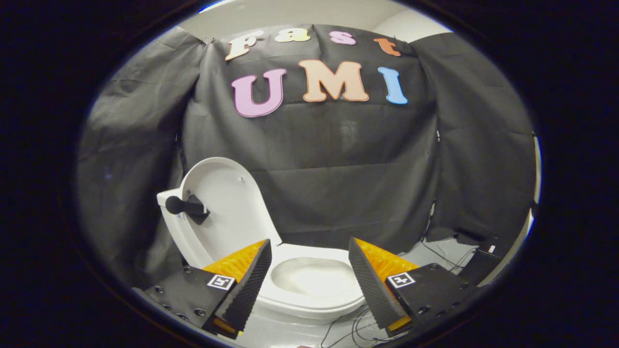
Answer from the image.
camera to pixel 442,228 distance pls Roughly 86.6 cm.
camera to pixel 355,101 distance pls Roughly 68.6 cm.
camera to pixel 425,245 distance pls Roughly 84.2 cm.
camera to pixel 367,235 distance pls Roughly 80.1 cm.
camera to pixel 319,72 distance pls Roughly 62.3 cm.
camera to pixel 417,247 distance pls Roughly 84.9 cm.
